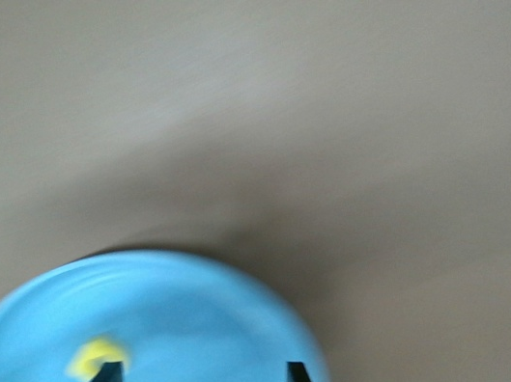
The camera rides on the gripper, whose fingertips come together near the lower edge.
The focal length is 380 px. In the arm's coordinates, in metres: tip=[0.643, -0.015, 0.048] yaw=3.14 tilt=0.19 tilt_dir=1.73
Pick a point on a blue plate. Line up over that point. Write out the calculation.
Blue plate: at (209, 337)
Going straight down, the gripper lands at: (206, 322)
Offset right in the image ≈ 0.001 m
Offset up in the image ≈ -0.009 m
Image right, in the arm's axes = (cos(yaw), sin(yaw)) = (cos(3.14), sin(3.14)) = (-1.000, 0.002)
Image up, in the arm's axes = (-sin(yaw), cos(yaw)) = (-0.002, -1.000)
Move = offset right × image right + offset up × image up = 0.001 × (-1.000, 0.002) + (-0.009) × (-0.002, -1.000) = (-0.001, 0.009) m
New position = tip + move = (0.643, -0.015) + (-0.001, 0.009) = (0.642, -0.006) m
Length of the move = √((-0.001)² + 0.009²) = 0.009 m
Already lined up (within 0.02 m)? 0.009 < 0.02, so yes
